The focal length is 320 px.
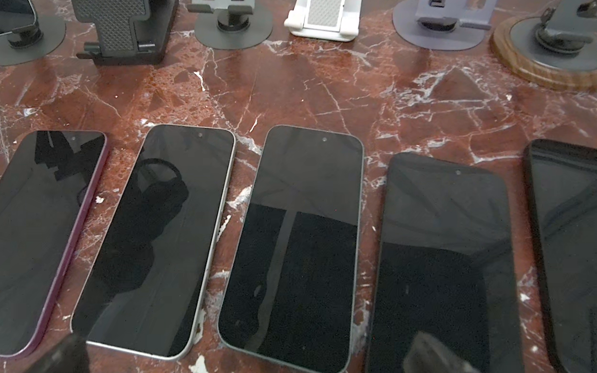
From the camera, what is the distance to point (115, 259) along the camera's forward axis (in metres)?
0.188

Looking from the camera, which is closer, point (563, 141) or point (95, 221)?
point (95, 221)

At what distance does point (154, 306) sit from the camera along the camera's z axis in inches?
6.97

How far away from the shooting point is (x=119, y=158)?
23.4 centimetres

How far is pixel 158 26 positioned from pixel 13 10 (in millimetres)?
127

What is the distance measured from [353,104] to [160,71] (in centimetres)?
17.8

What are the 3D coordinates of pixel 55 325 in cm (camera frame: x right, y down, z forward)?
(-14.1, 7.6, 17.2)

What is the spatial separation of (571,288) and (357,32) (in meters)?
0.224

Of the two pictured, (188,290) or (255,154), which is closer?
(188,290)

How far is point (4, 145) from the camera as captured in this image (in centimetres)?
22.8

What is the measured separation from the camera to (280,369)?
0.177 metres

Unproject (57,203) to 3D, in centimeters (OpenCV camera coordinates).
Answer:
(-16.7, 1.1, 20.1)

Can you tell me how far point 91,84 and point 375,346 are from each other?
0.296 m

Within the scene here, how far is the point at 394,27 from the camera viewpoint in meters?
0.335

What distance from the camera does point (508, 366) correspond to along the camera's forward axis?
18.7 cm

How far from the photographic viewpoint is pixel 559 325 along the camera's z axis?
0.655 ft

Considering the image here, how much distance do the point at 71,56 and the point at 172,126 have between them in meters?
0.159

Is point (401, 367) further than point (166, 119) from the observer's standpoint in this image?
No

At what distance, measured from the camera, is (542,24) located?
32.2 centimetres

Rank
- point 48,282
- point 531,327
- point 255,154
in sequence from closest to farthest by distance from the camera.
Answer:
point 48,282 < point 531,327 < point 255,154

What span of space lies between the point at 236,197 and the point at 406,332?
124 millimetres

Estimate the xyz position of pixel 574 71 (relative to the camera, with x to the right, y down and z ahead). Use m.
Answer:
(0.219, -0.090, 0.299)

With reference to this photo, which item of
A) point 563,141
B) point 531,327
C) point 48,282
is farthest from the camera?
point 563,141
